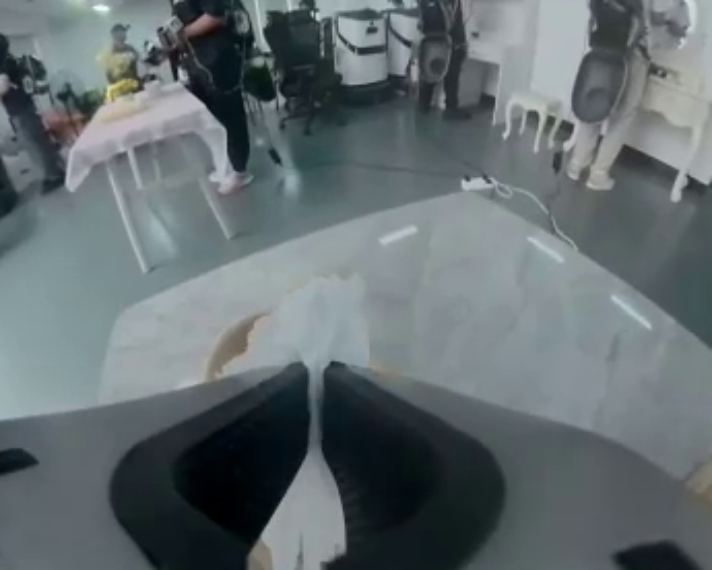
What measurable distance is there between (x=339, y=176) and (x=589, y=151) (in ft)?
5.86

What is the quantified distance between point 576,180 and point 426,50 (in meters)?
1.82

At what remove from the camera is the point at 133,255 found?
157.5cm

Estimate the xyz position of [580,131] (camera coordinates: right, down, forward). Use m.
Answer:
(1.593, -0.958, 1.741)

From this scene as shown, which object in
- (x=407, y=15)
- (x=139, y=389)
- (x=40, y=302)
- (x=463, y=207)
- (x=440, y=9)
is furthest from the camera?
(x=407, y=15)

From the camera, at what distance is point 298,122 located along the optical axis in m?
2.83

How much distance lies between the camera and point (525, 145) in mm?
2319

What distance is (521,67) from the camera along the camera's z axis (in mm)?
2333

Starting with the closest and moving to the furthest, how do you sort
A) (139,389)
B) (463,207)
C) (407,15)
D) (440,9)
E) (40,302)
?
(139,389)
(463,207)
(40,302)
(440,9)
(407,15)

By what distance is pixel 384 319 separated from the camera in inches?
14.86

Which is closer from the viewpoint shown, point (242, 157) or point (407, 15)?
point (242, 157)

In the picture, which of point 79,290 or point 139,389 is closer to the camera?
point 139,389

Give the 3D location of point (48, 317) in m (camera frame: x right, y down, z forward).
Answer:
(-1.602, 0.275, 1.232)

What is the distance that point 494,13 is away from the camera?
222.3cm

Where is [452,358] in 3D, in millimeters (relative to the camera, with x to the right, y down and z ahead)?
(106, 82, 346)

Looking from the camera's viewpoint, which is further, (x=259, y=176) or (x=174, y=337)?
(x=259, y=176)

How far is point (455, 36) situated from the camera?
7.397 feet

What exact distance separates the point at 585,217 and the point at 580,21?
1880mm

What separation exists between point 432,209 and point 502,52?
276.4cm

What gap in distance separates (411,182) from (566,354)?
1822mm

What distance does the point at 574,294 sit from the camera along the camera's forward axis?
397 millimetres

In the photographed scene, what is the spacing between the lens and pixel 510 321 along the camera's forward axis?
0.38 meters

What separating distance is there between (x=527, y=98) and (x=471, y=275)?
2.49 meters
